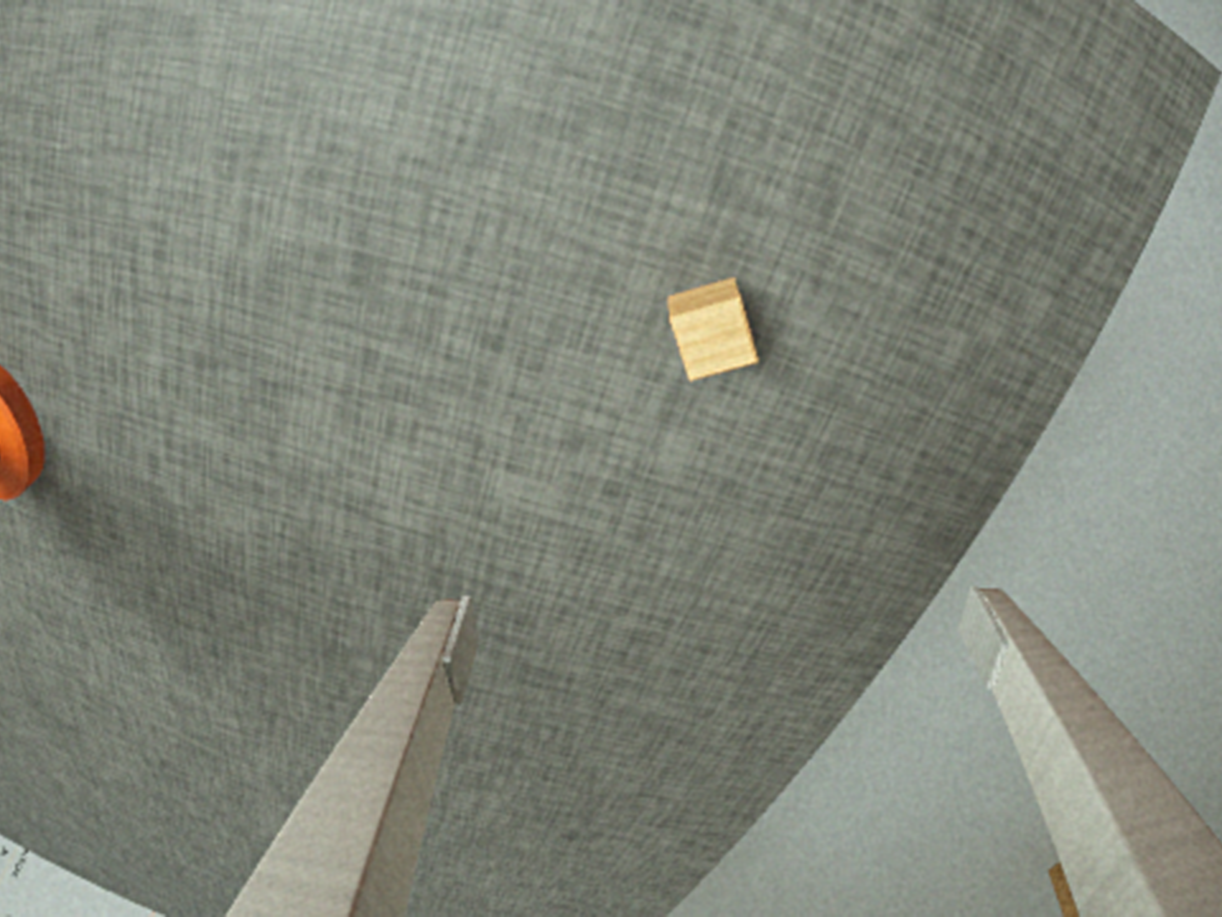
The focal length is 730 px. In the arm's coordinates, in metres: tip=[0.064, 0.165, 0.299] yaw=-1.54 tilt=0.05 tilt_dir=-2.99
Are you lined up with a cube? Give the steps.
Cube: at (711, 329)
Where the gripper would land: (677, 251)
Offset right in the image ≈ 0.012 m
Offset up in the image ≈ -0.023 m
Image right, in the arm's axes = (cos(yaw), sin(yaw)) = (cos(-1.54), sin(-1.54)) = (0.031, -1.000)
Image up, in the arm's axes = (-sin(yaw), cos(yaw)) = (1.000, 0.031)
Move = offset right · image right + offset up · image up = 0.012 · (0.031, -1.000) + (-0.023) · (1.000, 0.031) = (-0.023, -0.013) m
Goal = tip + move = (0.064, 0.165) + (-0.023, -0.013) = (0.041, 0.152) m
Length of the move = √((-0.023)² + (-0.013)²) = 0.026 m
Lined up (within 0.02 m)? 0.026 ≥ 0.02, so no
